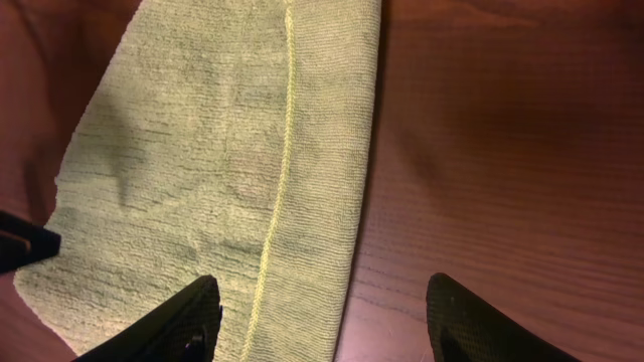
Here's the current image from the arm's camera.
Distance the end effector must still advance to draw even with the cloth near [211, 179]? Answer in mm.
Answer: Roughly 134mm ahead of the tips.
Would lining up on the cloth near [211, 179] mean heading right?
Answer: No
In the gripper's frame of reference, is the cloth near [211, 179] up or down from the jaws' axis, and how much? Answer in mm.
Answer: Shift 23mm down.
